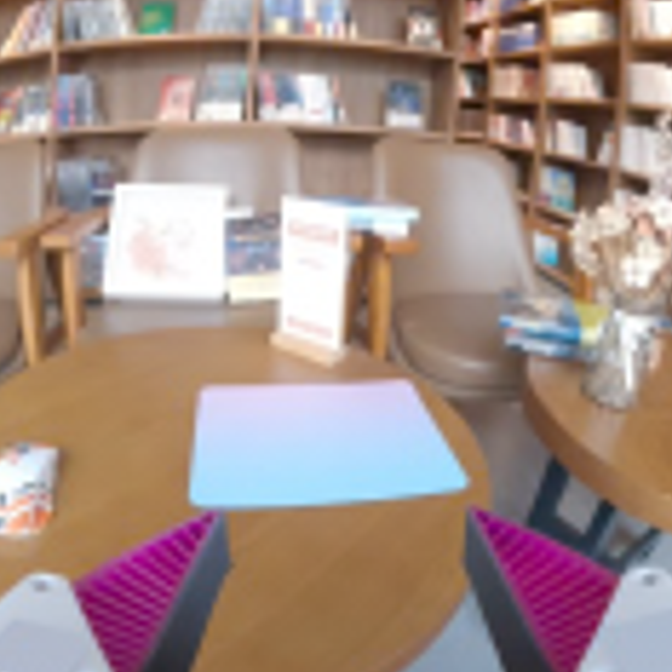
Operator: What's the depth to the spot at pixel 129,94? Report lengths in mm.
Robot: 1952 millimeters.
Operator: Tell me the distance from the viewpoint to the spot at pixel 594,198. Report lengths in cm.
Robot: 279.2 centimeters.
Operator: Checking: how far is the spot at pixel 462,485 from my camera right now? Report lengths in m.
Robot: 0.457 meters.
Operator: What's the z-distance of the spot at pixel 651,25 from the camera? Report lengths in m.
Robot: 1.697 meters.
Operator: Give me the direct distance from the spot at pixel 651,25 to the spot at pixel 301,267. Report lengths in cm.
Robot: 233.5 centimeters.
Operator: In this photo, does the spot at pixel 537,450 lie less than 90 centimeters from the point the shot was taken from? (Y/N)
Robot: N.
